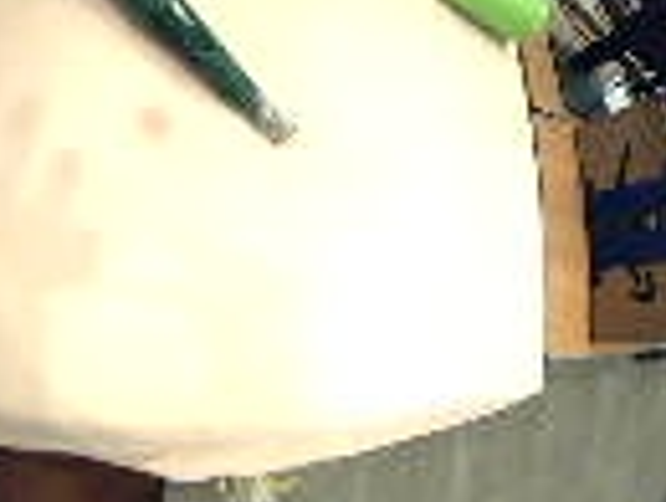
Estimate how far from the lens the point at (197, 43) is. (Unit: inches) about 9.2 in
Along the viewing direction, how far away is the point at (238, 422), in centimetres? about 25.8 cm
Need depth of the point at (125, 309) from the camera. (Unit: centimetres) about 21.9 cm
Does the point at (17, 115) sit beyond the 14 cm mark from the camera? yes
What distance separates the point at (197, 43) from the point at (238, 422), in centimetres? about 26.2 cm
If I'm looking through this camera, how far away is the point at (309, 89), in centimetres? about 30.6 cm
